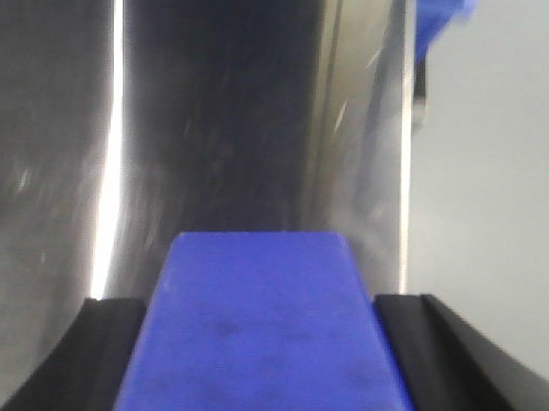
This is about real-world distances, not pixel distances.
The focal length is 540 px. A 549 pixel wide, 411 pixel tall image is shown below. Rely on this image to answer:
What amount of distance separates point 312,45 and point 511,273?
0.795 m

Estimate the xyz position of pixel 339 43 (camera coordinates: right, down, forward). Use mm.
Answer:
(34, -85, 284)

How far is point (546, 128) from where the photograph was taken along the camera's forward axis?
103.2 centimetres

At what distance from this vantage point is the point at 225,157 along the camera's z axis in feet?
0.856

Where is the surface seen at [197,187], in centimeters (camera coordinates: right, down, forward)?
(-3.6, -0.8, 25.6)

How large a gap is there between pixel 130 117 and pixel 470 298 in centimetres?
84.0

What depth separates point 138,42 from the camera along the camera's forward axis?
0.281 m

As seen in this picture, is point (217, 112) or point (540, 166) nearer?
point (217, 112)

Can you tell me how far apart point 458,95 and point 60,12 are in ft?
2.788

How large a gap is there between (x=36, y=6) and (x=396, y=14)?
0.192 m

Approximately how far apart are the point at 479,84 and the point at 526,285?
14.41 inches

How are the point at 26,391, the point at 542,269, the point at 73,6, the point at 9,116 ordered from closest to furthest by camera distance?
the point at 26,391, the point at 9,116, the point at 73,6, the point at 542,269

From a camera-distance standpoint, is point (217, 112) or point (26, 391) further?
point (217, 112)

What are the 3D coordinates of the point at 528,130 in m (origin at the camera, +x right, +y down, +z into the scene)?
(0.467, -0.138, 1.017)

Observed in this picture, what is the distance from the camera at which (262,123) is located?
0.877 ft

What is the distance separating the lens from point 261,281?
0.351 feet

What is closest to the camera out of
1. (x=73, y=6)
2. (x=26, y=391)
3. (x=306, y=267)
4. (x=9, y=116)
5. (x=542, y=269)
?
(x=26, y=391)

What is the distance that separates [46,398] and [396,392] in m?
0.051

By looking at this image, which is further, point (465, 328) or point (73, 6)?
point (73, 6)

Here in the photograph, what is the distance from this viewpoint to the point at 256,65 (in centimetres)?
27.8

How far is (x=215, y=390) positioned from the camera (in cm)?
7.8

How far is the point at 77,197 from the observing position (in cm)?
25.2

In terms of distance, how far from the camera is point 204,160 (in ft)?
0.854
